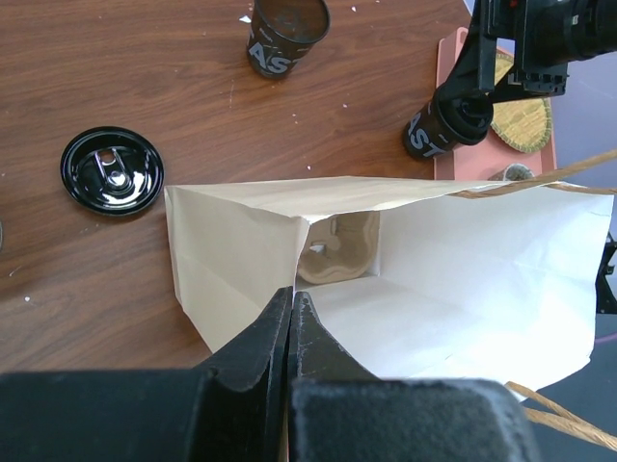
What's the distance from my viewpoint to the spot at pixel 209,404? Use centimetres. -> 3.6
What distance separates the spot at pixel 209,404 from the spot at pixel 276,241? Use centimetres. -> 12.1
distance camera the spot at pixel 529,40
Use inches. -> 14.2
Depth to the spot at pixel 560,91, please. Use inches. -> 16.2
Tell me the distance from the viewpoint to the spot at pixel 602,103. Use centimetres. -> 64.1
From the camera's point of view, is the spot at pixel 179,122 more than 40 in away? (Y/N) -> N
